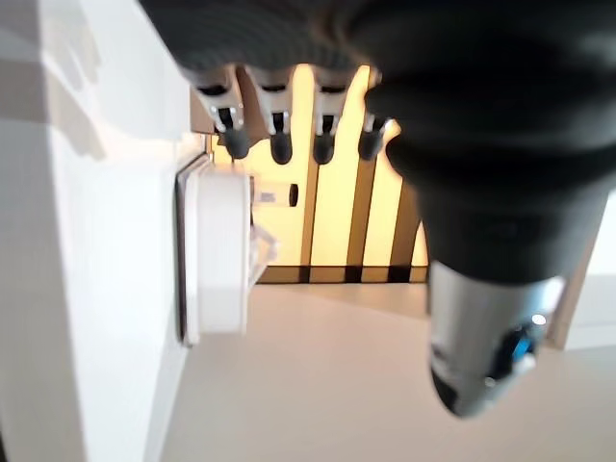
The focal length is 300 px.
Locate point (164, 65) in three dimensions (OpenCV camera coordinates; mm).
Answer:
(-153, -186, 305)

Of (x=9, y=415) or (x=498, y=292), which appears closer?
(x=498, y=292)

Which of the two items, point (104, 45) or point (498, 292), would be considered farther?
point (104, 45)

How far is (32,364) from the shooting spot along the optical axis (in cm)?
12.4

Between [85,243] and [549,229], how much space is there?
7.51 inches

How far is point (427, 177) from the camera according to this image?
0.065 metres

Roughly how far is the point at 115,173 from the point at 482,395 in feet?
0.716

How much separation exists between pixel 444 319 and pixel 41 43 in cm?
16.6

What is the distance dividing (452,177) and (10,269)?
5.71 inches

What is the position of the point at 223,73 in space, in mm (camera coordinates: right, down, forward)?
(-33, -65, 111)

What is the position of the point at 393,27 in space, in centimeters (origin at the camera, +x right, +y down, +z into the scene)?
(1.3, -3.8, 5.2)

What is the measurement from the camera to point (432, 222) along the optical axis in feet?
0.239

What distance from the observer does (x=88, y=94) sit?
14.5 cm

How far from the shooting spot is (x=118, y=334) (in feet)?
0.702

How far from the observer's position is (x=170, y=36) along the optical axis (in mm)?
75

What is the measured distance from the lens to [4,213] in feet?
0.329

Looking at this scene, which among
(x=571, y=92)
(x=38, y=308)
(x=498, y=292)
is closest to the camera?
(x=571, y=92)

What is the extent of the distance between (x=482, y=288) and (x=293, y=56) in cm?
7.4

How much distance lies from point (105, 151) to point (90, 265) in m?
0.064

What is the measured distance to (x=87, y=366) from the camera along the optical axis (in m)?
0.167

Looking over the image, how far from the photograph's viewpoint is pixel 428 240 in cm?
7.8

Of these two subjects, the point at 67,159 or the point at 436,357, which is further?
the point at 67,159

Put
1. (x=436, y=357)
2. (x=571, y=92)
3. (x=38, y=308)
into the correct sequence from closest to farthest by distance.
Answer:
(x=571, y=92)
(x=436, y=357)
(x=38, y=308)
